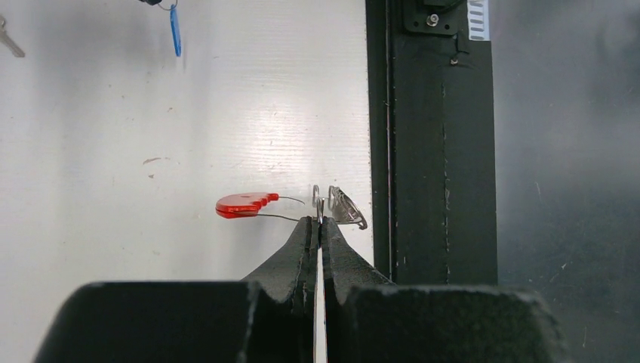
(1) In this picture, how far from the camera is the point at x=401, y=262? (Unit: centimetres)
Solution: The point at x=401, y=262 sits about 37.4 centimetres away.
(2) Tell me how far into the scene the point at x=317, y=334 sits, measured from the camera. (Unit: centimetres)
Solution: 11.3 centimetres or so.
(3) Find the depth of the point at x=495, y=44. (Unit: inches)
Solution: 16.1 inches, roughly.
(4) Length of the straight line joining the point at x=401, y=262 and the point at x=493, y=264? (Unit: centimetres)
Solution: approx 11.7 centimetres
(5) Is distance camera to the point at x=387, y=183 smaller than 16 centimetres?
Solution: No.
